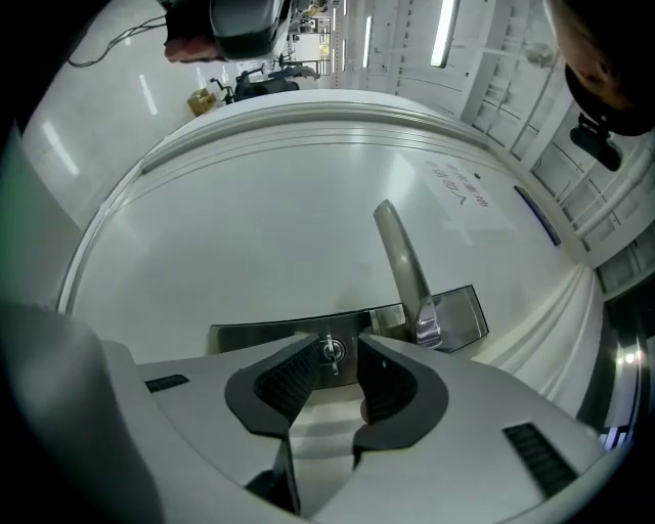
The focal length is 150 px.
Q: Tell me how far into the scene the lever handle at <400, 265> sits, measured from the camera. Round it.
A: The depth is 5 inches.
Q: If I'm looking through this camera, how far away is the steel lock plate at <256, 335>? Round it.
A: Its depth is about 5 inches.
Q: From the camera's point of view, how much farther is the point at <457, 269> than the point at <334, 312>? Round it.
A: My estimate is 1 inch.
Q: What's the length of the vector from the lever handle at <400, 265> to the small silver key at <331, 352>? Round it.
A: I get 4 inches.
Q: So how far away from us is the small silver key at <331, 352> in this picture? Round it.
A: Roughly 5 inches.
Q: What's the camera's distance to the point at <273, 123>? Round it.
A: 17 inches, roughly.
